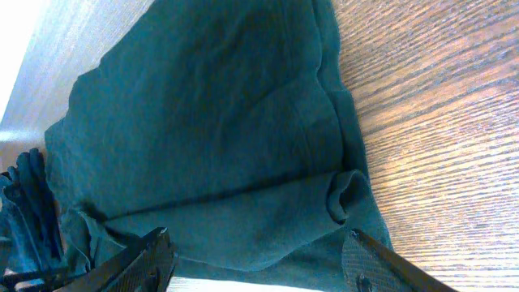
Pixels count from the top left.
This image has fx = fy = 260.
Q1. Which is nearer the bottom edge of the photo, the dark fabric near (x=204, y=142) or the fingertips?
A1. The fingertips

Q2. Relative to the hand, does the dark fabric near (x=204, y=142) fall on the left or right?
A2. Left

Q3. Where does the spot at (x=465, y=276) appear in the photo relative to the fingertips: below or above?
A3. Below

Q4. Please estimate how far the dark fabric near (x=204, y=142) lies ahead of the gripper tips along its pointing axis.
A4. 5.0 inches

